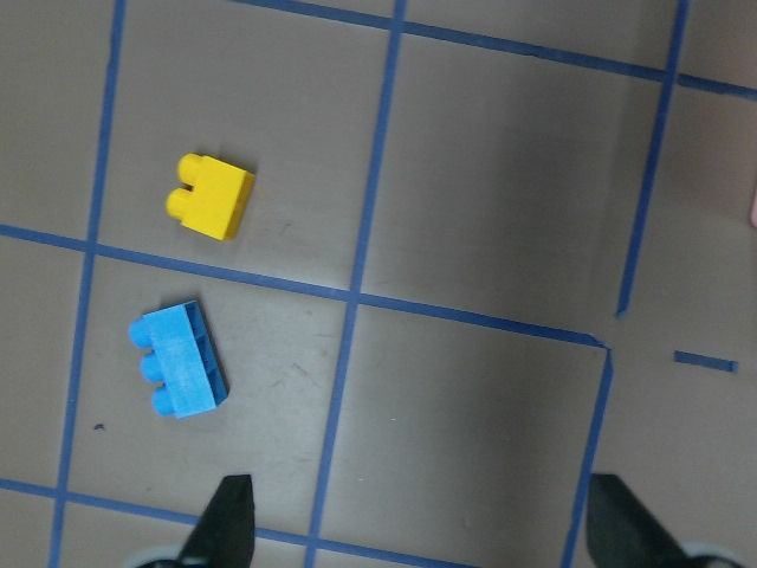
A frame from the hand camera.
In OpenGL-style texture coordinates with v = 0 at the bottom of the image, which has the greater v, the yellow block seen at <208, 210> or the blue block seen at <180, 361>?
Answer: the yellow block
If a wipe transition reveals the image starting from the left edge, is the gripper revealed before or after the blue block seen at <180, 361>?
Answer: after
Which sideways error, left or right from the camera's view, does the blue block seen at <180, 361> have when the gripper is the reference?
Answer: left
